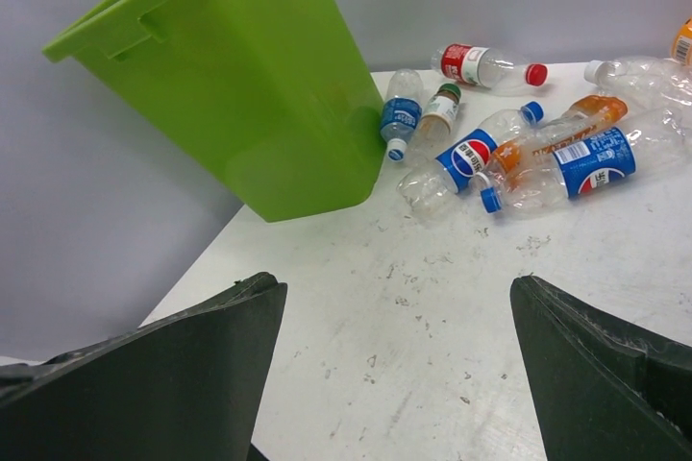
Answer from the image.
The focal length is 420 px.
Seen from the wrist camera, the blue cap @ x=490, y=201 is offset from the fingertips by 4.2in to the right.
Measured along the approach axis, the fingertips are short of the blue cap @ x=490, y=201 by 10.6in.
To be in line with the tall lime-green plastic bin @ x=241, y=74, the fingertips should slide 7.4in to the left.
The fingertips would draw even with the tall lime-green plastic bin after a forward move of 14.7in.
